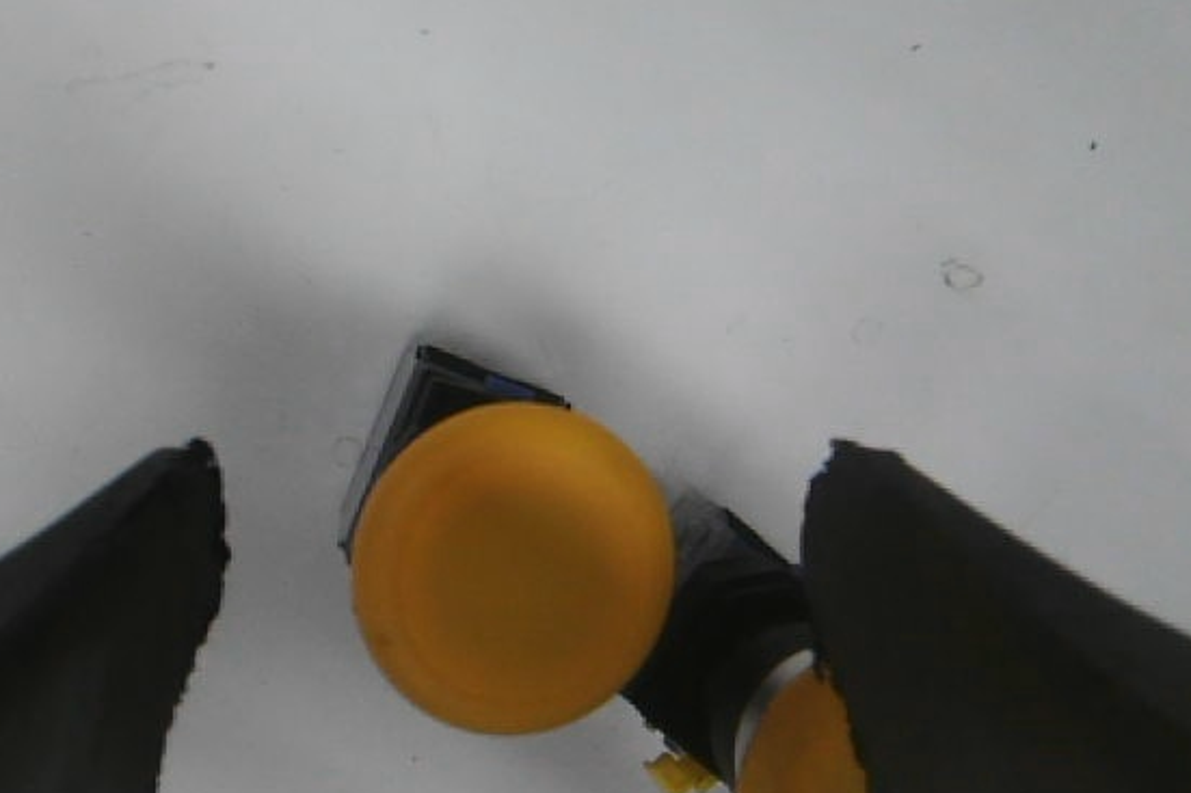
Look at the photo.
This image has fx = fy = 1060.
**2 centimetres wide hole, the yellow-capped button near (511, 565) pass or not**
nope

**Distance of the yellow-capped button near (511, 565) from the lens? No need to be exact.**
I'd estimate 5 inches.

